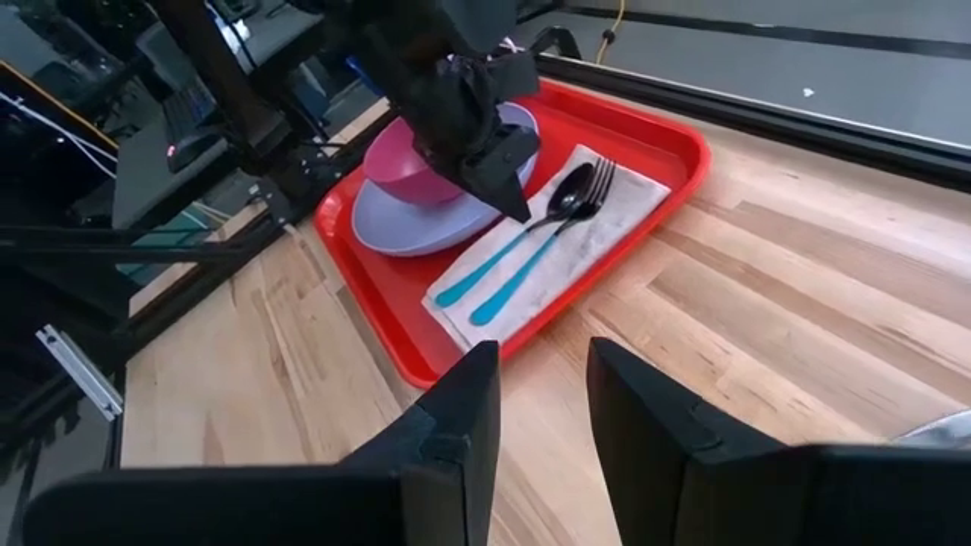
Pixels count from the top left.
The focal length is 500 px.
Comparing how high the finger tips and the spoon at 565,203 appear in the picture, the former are lower.
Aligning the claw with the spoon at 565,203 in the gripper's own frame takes 5.7 cm to the right and 5.1 cm down.
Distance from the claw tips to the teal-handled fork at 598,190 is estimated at 39.3 cm.
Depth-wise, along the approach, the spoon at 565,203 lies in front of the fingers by 38.5 cm.
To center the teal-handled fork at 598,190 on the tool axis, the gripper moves 8.8 cm to the right and 3.7 cm down.
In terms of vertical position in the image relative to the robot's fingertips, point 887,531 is further down.
